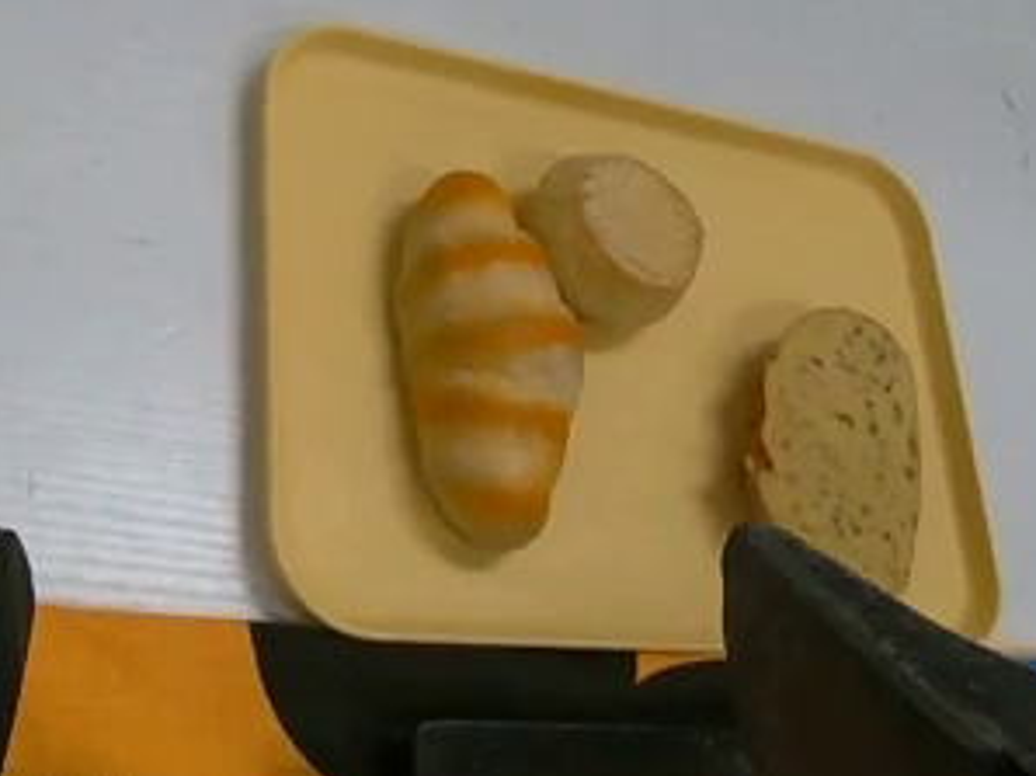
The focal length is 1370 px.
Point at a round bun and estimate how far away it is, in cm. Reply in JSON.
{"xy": [613, 224], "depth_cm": 47.1}
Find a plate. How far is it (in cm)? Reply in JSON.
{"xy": [366, 113], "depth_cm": 48.7}
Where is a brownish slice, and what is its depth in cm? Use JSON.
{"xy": [829, 454], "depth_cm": 49.9}
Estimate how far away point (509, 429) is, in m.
0.430
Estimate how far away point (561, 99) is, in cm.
52.7
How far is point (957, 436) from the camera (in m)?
0.557
